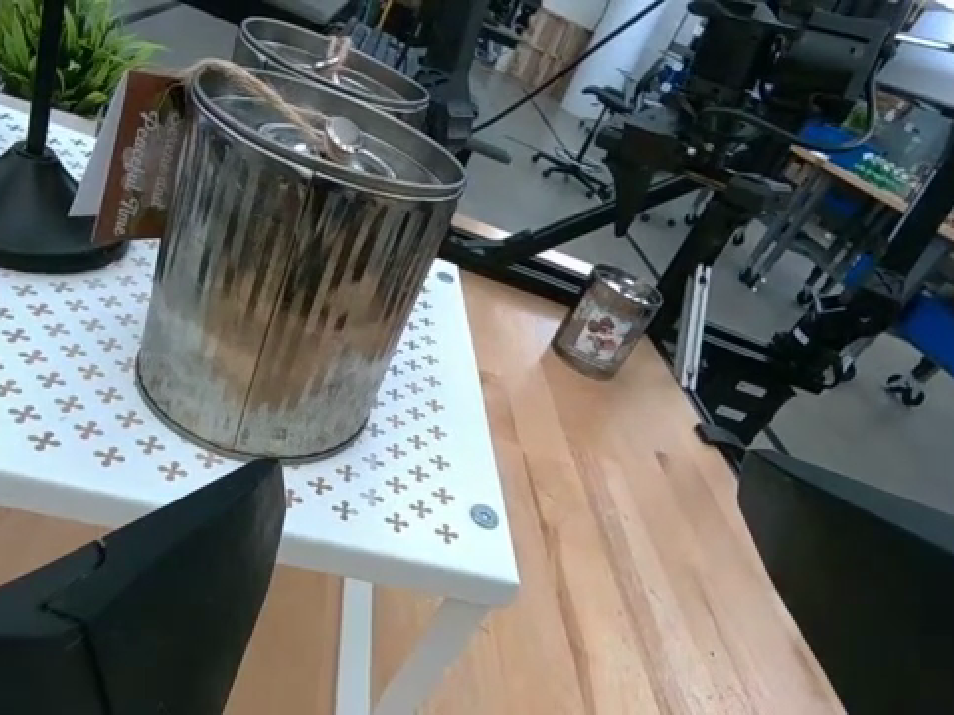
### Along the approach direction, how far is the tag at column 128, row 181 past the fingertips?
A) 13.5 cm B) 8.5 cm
B)

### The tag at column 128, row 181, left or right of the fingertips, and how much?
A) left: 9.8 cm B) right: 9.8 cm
A)

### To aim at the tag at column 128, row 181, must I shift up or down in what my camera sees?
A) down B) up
B)

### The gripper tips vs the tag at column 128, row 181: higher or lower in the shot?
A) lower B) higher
A)

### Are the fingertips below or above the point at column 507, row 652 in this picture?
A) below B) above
B)

